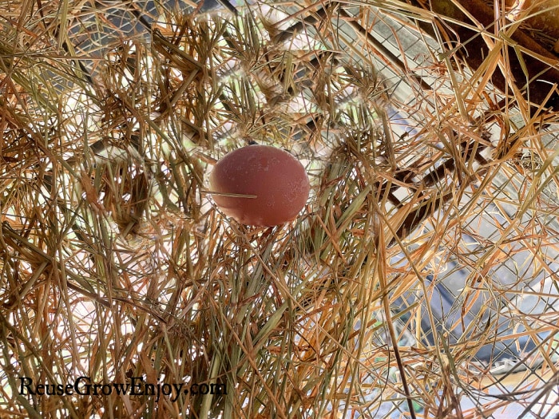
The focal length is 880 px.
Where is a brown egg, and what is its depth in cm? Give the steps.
Location: (261, 183)
Endpoints: (209, 179), (308, 191)
Size in the image = sqrt((308 - 209)**2 + (191 - 179)**2) = 100 px
Physical size ~ 5.6 cm
Depth = focal length * physical size / size in the image = 880 * 5.6 / 100 = 49.3 cm
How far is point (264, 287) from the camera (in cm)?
52.3
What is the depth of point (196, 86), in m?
0.57
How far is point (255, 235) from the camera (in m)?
0.55
